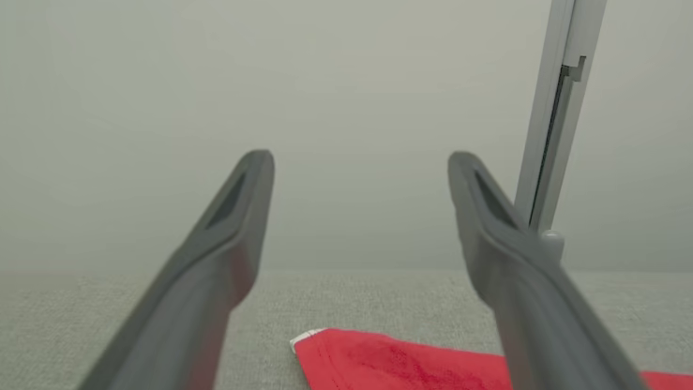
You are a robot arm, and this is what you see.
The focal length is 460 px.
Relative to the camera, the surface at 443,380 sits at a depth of 27 centimeters.
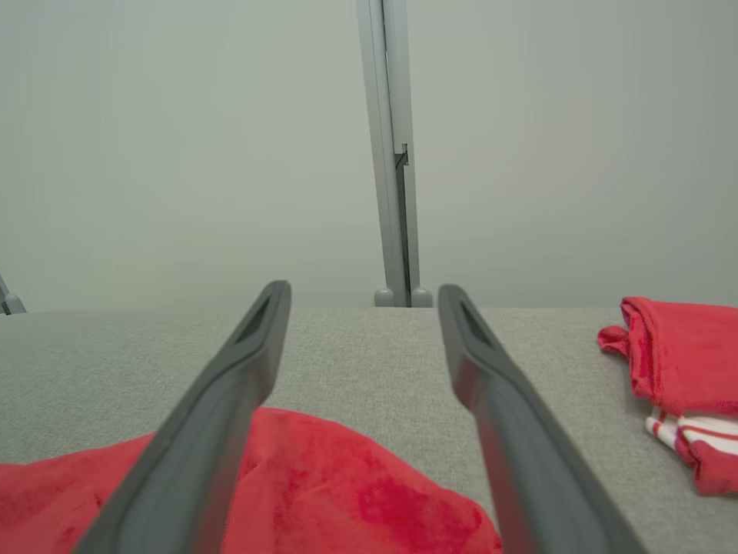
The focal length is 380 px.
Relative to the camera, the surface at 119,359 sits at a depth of 37 centimeters.
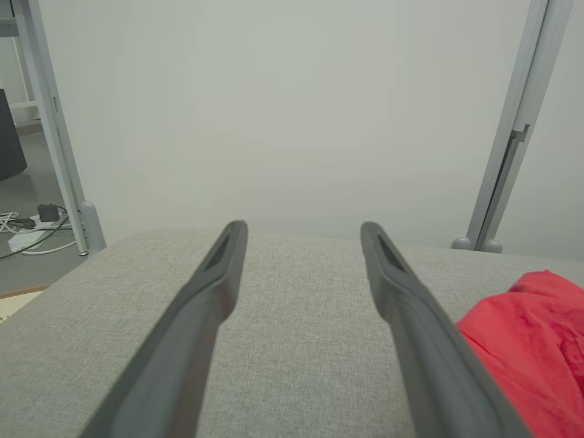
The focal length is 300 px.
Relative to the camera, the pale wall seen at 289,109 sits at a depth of 63 centimeters.
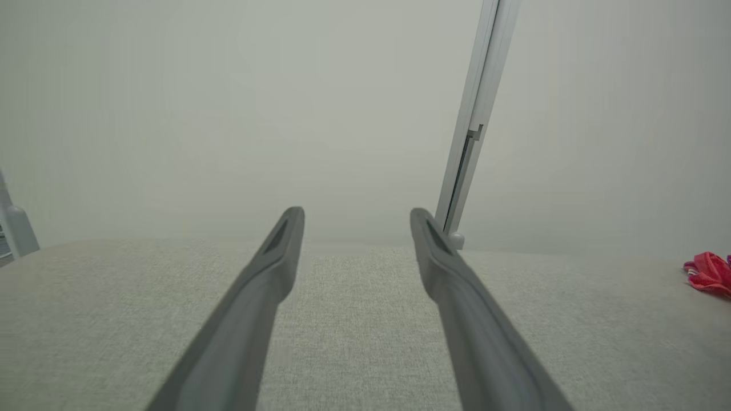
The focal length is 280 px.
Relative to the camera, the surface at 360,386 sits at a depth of 19 centimeters.
